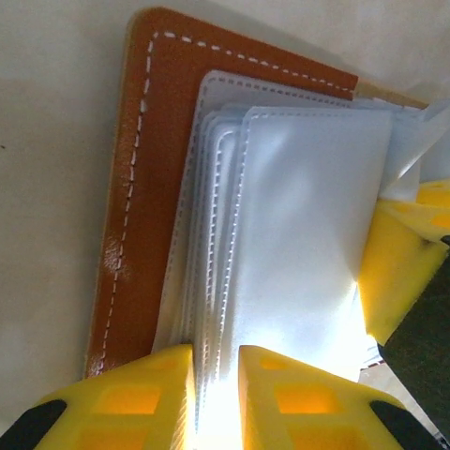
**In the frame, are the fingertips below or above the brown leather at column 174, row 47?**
below

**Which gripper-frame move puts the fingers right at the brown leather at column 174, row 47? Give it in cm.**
0.8 centimetres to the left / 7.2 centimetres up / 0.1 centimetres forward

